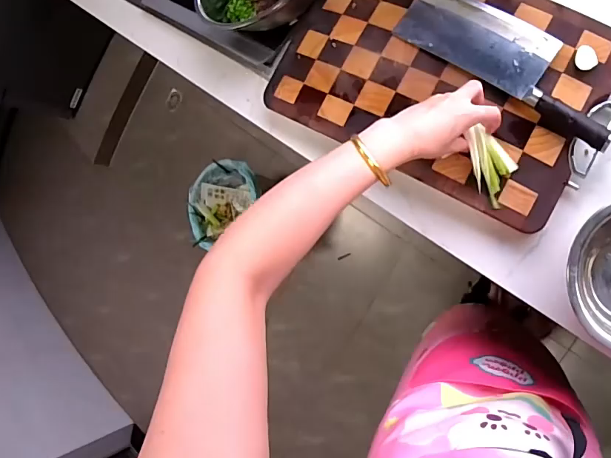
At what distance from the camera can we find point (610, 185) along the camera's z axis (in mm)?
456

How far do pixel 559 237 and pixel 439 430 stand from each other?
10.70 inches

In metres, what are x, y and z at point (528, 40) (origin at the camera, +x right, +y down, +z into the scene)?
(0.250, -0.236, 0.470)

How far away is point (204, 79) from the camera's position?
74.4cm

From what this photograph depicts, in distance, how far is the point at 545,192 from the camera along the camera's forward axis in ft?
1.54

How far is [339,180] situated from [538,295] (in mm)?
290

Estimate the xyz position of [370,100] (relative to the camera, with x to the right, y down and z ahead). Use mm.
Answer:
(76, -165, 568)

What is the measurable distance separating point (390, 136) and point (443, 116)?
0.221ft

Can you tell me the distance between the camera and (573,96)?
44.8cm

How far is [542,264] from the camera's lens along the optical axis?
491mm

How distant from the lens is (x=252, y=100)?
0.70 metres

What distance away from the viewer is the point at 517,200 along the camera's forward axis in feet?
1.57

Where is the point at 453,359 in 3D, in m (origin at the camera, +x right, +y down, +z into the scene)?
(0.212, 0.193, 0.627)

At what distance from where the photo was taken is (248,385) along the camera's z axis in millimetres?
281

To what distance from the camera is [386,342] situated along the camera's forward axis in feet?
4.35
